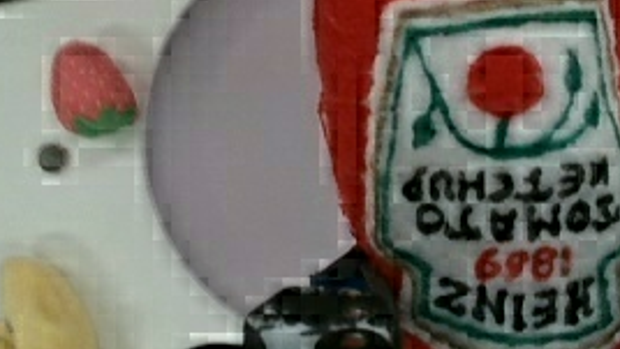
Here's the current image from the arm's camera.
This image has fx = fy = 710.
Q: Compute the depth of the surface at (24, 107) in camera coordinates. In m, please.
A: 0.414 meters
Q: need distance the surface at (246, 190) to the surface at (579, 174)
In m, please.
A: 0.292 meters
Q: If I'm looking through this camera, how far away is the surface at (207, 260) in m?
A: 0.418 meters
Q: What's the camera depth reading for the surface at (519, 206) in m?
A: 0.136 meters
